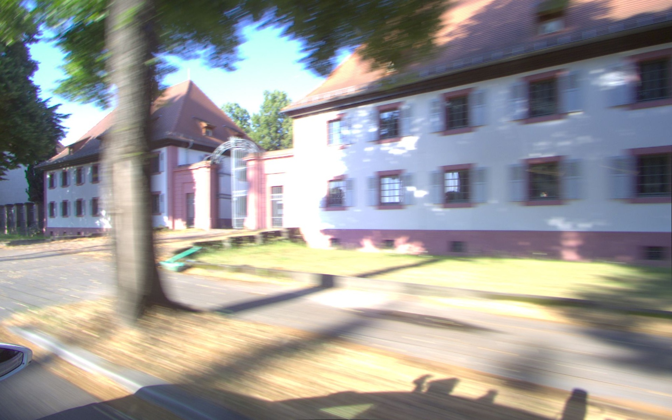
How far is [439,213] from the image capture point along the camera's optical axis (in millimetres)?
14748

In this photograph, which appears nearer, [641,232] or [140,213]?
[140,213]

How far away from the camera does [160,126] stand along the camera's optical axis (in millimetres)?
4349

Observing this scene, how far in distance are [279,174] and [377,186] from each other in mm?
6539

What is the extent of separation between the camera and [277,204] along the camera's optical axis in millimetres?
20931

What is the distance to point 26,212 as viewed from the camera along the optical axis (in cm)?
4227

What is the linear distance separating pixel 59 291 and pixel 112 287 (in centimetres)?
90

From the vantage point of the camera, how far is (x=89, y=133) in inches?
1491

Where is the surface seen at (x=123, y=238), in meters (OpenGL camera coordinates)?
(-2.56, -0.25, -4.13)

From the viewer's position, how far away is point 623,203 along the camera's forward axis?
11.5 m

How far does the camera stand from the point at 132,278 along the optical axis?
4.00m

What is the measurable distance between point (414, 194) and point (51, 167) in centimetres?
3975

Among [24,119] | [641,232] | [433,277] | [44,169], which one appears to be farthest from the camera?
[44,169]

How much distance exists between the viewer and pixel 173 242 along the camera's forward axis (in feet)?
50.7

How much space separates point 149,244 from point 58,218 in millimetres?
41443

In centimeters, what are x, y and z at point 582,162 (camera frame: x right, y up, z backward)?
(863, 180, -1205)

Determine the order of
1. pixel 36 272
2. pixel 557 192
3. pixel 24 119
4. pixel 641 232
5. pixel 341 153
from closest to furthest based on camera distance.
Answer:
pixel 36 272
pixel 641 232
pixel 557 192
pixel 341 153
pixel 24 119

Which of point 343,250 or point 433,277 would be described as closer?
point 433,277

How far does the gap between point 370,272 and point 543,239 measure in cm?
797

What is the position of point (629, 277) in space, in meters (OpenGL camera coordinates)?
(6.54, -1.32, -7.67)

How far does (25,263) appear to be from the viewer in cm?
1060

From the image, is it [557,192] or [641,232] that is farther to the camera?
[557,192]

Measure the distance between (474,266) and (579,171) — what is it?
616cm
